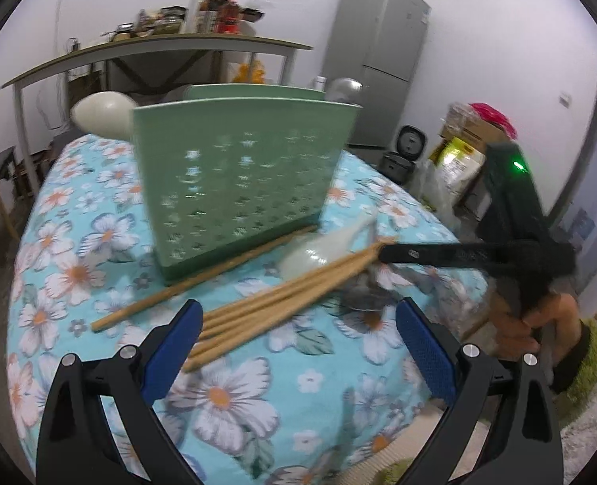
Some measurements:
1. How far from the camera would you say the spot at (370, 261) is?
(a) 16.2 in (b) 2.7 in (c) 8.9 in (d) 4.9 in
c
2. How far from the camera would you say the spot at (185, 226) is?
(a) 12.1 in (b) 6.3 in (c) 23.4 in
b
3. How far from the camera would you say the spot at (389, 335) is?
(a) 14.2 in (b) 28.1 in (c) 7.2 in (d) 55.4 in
c
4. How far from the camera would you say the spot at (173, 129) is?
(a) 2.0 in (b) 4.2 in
b
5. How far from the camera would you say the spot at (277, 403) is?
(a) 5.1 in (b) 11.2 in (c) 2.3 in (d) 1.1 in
a
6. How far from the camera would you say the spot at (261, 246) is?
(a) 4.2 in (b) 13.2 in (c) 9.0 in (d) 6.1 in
c
